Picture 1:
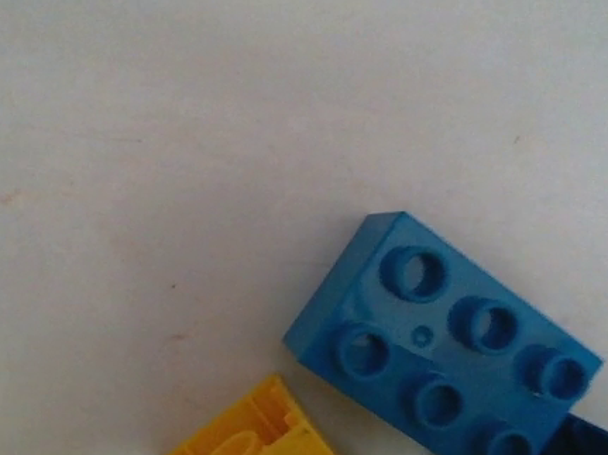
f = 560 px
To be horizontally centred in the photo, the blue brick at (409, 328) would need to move left.
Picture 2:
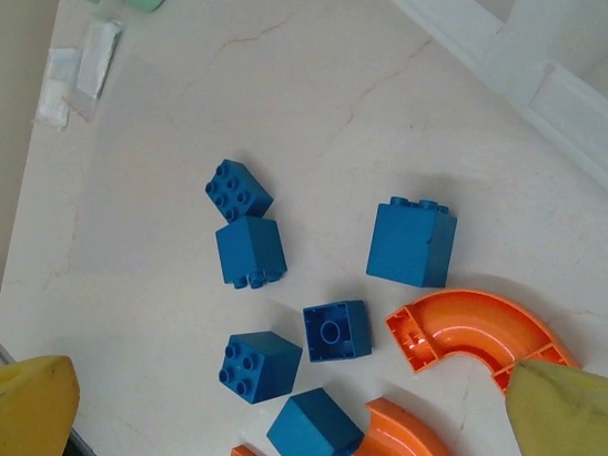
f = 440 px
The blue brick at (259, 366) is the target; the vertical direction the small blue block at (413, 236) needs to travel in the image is down.
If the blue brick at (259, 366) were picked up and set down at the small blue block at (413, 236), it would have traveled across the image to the right.
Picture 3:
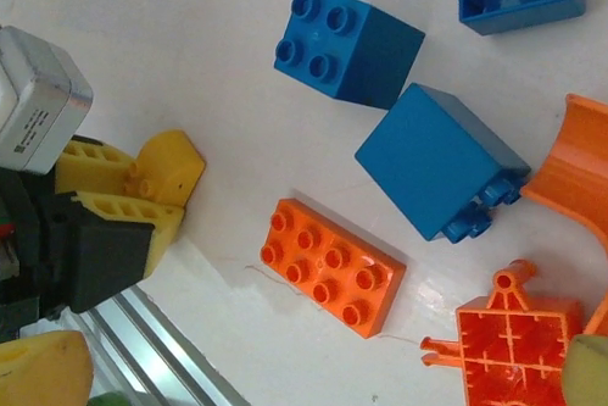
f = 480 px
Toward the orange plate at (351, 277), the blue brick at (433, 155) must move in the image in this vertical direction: down.
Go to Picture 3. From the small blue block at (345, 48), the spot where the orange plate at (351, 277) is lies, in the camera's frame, 0.004m right, 0.080m down and 0.034m forward.
